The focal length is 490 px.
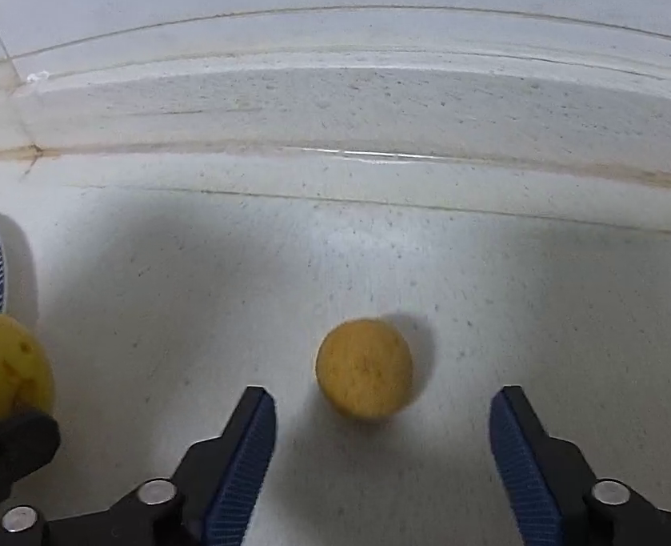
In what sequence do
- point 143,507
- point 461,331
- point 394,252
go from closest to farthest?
1. point 143,507
2. point 461,331
3. point 394,252

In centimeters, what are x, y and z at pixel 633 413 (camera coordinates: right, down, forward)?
(9.0, 4.4, 12.6)

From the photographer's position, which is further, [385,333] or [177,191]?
[177,191]

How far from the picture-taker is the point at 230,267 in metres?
0.18

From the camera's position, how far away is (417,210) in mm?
186

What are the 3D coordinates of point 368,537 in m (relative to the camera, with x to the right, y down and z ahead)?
(0.008, 0.072, 0.121)

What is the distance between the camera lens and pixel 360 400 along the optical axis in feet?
0.43

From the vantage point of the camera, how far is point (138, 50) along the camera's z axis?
0.21 meters

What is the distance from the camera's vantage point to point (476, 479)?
0.411ft

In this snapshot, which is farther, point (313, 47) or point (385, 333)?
point (313, 47)

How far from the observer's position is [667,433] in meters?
0.12

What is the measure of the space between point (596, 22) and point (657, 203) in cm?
7.7

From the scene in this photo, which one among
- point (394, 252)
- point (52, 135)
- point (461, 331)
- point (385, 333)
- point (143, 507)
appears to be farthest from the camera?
point (52, 135)

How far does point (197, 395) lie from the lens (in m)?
0.15

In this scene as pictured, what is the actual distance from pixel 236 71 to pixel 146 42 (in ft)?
0.18

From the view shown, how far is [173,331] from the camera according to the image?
17.1 cm

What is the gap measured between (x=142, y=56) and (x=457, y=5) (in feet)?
0.48

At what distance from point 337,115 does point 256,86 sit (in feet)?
0.12

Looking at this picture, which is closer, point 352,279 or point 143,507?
point 143,507

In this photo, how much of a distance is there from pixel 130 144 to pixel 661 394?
0.857 feet

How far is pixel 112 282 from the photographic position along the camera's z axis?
19.0 centimetres

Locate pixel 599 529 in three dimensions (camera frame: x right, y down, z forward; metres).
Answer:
(0.044, 0.044, 0.067)

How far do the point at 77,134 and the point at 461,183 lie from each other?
0.686 feet
